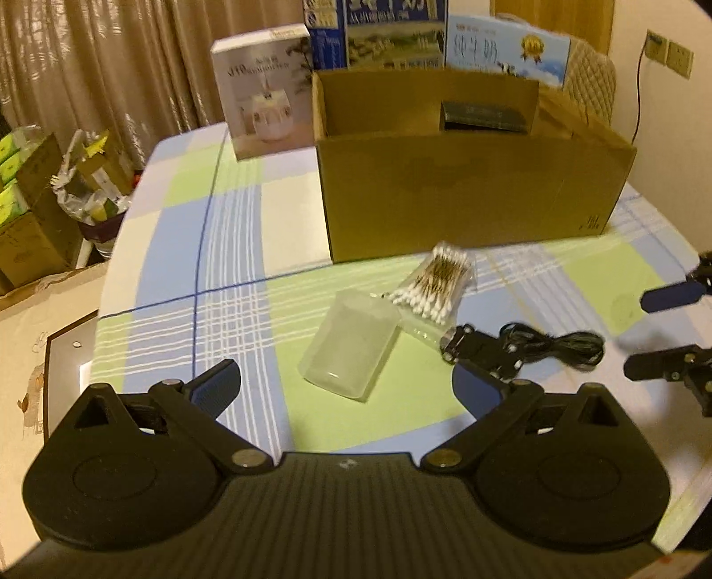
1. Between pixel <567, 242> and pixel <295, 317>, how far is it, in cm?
30.8 cm
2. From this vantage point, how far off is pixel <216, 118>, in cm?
126.1 cm
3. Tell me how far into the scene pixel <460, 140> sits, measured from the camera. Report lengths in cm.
22.3 cm
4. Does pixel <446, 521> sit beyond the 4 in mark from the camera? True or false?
False
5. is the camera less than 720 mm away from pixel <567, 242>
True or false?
True
